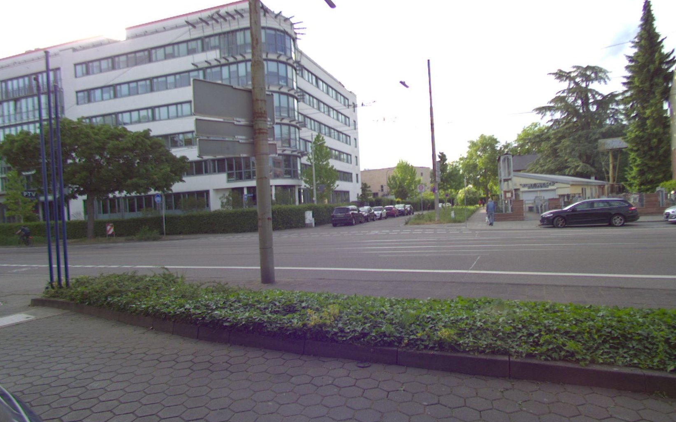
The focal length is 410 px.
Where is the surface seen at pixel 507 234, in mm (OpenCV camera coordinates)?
(8482, 1130, 20359)

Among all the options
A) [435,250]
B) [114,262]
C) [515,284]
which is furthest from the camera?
[114,262]

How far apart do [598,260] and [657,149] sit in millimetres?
36461

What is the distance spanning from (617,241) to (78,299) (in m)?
15.7

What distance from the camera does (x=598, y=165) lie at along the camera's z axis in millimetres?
65256

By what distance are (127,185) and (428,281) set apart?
2751 centimetres

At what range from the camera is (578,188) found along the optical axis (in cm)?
4203

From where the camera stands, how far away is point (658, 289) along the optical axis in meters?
6.87

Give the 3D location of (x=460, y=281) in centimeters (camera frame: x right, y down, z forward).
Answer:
(276, 155, 921)

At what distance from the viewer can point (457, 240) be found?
17.9 m

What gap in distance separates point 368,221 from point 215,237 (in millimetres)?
14424

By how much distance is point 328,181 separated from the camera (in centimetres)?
4165

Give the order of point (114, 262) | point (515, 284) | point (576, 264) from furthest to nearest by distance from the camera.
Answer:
1. point (114, 262)
2. point (576, 264)
3. point (515, 284)

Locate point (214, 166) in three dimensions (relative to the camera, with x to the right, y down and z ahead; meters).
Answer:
(-12.86, -4.56, 43.37)

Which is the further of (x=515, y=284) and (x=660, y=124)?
(x=660, y=124)

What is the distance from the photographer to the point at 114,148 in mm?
30121

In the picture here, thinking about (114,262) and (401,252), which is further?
(114,262)

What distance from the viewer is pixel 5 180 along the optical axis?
5264cm

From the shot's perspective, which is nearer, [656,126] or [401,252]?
[401,252]

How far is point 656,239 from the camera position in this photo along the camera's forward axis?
1376 centimetres

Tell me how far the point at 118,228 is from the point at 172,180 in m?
9.67

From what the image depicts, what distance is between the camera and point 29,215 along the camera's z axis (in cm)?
4718

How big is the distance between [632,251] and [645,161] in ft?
111
